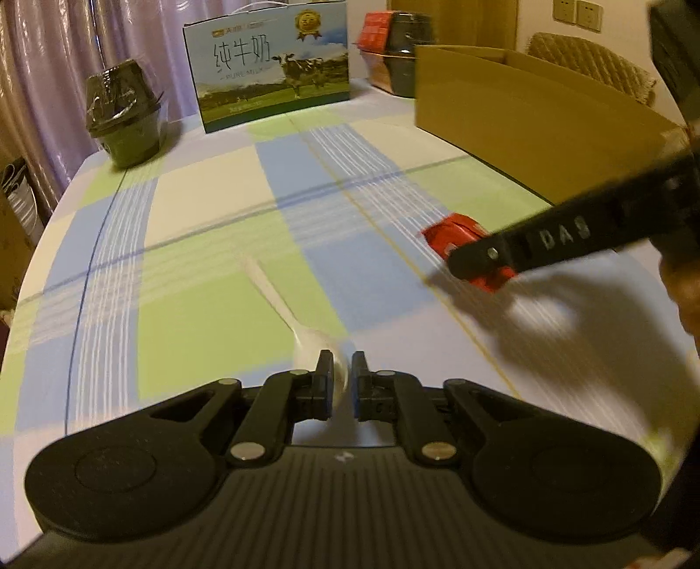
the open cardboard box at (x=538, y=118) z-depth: 259 mm
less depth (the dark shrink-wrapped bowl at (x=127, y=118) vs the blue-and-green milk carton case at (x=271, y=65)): The dark shrink-wrapped bowl
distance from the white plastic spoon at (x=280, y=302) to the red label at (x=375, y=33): 567 mm
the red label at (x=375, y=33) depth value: 496 mm
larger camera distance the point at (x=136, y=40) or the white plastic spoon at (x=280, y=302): The point at (x=136, y=40)
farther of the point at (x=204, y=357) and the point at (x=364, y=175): The point at (x=364, y=175)
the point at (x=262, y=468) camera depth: 55 mm
